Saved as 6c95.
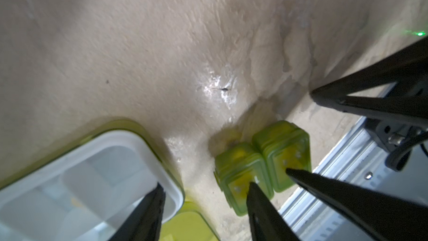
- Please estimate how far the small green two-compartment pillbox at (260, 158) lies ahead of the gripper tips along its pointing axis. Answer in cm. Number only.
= 0.7
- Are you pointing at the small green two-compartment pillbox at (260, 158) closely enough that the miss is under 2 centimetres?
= No.
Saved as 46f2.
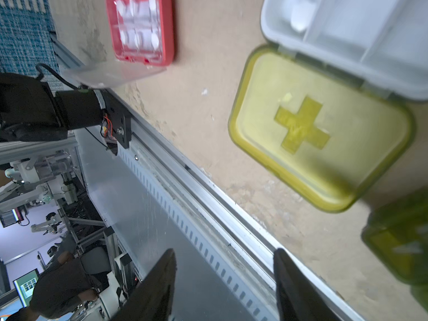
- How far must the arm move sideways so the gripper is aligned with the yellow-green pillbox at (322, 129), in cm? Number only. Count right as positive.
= 6.1
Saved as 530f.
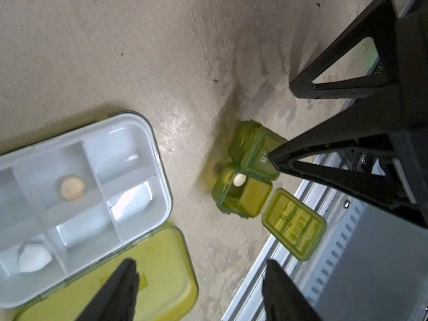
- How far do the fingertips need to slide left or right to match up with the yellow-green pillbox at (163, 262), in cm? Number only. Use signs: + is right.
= -2.6
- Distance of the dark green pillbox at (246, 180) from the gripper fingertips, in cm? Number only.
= 7.7
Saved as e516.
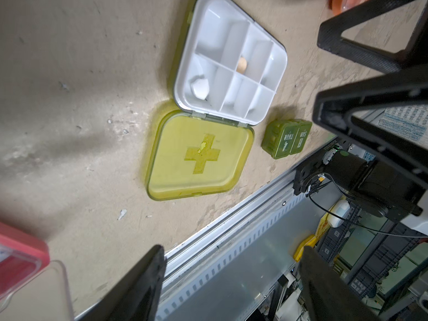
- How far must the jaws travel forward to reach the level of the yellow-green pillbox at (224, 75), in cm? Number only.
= 7.7
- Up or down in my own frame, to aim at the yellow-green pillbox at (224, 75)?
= up
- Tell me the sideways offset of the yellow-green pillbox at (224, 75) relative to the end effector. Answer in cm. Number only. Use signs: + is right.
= -0.7
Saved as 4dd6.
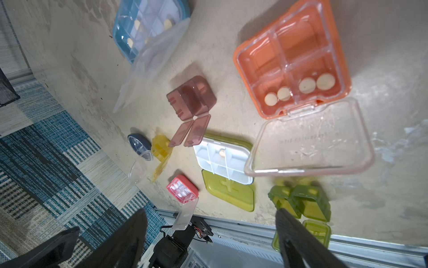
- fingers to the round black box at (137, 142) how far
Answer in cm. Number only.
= 30.8
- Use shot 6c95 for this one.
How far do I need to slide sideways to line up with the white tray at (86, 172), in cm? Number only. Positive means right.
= -6.4
